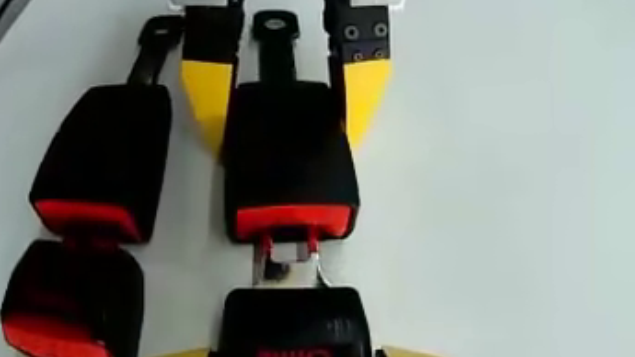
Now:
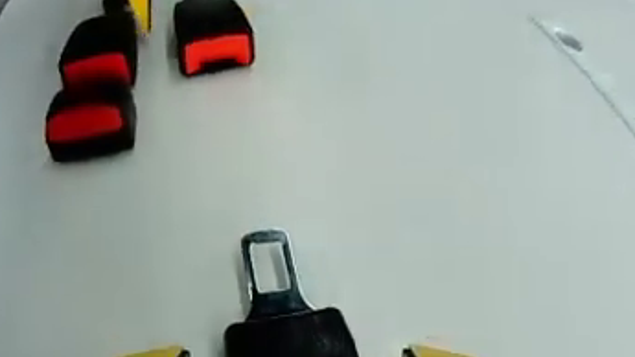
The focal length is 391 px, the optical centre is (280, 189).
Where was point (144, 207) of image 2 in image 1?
out of view
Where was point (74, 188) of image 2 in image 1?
out of view
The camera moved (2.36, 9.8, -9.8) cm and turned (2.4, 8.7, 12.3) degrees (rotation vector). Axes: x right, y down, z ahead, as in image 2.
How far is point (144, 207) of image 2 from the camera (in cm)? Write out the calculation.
Match in image 1: out of view, so can't triangulate
Depth ≈ 20.1 cm
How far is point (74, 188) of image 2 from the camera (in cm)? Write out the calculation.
Match in image 1: out of view, so can't triangulate
Depth ≈ 20.4 cm
